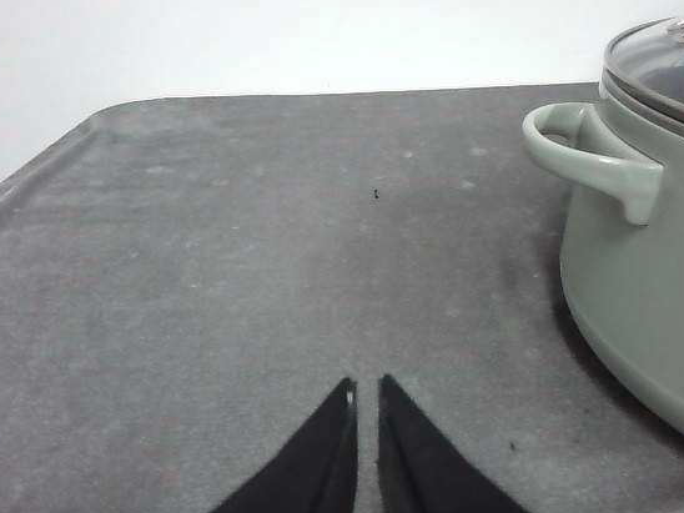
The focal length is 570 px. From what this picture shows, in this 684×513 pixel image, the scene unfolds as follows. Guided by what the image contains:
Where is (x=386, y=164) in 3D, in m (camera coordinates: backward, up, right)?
(-0.528, 0.087, 0.042)

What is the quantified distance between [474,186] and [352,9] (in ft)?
1.02

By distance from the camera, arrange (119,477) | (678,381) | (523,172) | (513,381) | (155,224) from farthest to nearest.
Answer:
1. (523,172)
2. (155,224)
3. (513,381)
4. (119,477)
5. (678,381)

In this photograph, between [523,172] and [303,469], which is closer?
[303,469]

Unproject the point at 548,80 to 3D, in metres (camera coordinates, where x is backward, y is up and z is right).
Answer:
(-0.693, 0.219, 0.256)

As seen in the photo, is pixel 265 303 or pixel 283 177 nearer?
pixel 265 303

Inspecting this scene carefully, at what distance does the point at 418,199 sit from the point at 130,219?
23.3cm

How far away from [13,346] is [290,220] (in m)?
0.20

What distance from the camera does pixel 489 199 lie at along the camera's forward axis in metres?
0.45

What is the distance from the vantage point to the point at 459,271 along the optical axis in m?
0.37

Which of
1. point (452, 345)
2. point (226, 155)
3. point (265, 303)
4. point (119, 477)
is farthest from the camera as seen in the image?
point (226, 155)

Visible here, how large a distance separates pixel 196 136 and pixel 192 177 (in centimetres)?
12.2

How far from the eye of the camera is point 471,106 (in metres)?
0.66

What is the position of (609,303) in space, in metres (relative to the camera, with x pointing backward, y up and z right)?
(-0.245, -0.021, 0.118)

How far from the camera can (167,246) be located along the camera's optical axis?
0.42 metres

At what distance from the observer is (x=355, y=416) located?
0.12 metres

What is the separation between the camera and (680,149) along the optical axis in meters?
0.19

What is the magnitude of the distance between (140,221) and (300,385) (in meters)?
0.24

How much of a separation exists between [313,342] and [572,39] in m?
0.55

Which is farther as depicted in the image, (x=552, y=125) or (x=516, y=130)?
(x=516, y=130)

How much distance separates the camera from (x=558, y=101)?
0.65 metres

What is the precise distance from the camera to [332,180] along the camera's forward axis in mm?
506

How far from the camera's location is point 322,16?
0.67 meters
